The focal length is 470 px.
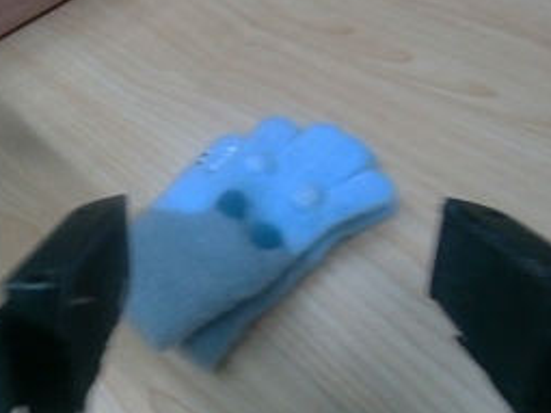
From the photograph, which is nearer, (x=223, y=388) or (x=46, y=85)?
(x=223, y=388)

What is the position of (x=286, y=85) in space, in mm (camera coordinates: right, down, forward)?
(6, -69, 271)

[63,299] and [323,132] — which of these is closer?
[63,299]

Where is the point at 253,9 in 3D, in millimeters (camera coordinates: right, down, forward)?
(-15, -132, 315)

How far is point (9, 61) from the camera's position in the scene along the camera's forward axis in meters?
0.298

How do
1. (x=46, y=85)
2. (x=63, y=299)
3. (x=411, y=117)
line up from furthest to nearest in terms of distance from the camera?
(x=46, y=85) > (x=411, y=117) > (x=63, y=299)

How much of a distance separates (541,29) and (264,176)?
0.654 ft

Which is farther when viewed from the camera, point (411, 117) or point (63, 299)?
point (411, 117)

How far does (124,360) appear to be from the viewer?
185mm

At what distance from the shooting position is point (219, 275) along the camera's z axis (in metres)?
0.172

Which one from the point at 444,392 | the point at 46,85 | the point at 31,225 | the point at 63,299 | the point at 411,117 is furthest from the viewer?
the point at 46,85

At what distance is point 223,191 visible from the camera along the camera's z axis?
0.200 m

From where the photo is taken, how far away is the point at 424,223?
215mm

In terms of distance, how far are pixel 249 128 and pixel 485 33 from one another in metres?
0.154

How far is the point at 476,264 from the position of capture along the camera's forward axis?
0.087m

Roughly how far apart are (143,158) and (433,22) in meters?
0.194

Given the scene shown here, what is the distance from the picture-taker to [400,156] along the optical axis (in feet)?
0.780

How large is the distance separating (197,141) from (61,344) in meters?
0.192

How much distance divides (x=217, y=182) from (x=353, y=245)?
66mm

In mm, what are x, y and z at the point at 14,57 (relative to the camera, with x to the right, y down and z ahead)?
(-176, -101, 301)

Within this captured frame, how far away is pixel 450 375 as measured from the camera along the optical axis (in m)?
0.179

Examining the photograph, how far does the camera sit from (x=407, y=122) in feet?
0.821

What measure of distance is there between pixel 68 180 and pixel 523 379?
224 mm
